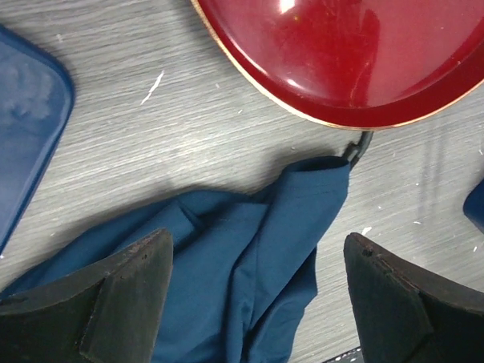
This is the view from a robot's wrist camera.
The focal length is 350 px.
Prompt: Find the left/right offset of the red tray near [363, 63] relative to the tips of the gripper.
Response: Right 0.078 m.

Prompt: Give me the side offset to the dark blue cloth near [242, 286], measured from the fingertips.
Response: Left 0.014 m.

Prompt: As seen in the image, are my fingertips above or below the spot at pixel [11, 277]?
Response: Above.

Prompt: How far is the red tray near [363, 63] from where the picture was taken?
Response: 0.259 m.

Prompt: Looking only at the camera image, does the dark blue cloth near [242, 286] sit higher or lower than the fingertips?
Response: Lower.

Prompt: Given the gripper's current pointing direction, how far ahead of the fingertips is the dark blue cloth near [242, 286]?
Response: 0.042 m.

